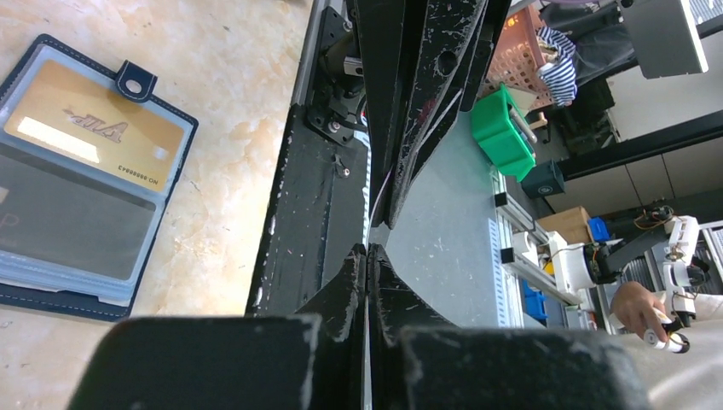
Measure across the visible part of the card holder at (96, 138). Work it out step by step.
Real span ~ 15.4 cm
Opposite edges: (34, 308), (110, 70)
Apparent span = sqrt((110 - 34)**2 + (308 - 70)**2) = 250 px
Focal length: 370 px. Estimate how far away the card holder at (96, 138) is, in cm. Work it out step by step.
Depth = focal length * real span / apparent span = 370 * 15.4 / 250 = 22.8 cm
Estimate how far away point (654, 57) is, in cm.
84.2
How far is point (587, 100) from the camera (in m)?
5.009
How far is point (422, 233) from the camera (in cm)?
52.0
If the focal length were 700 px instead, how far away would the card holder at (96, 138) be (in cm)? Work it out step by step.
Depth = focal length * real span / apparent span = 700 * 15.4 / 250 = 43.1 cm
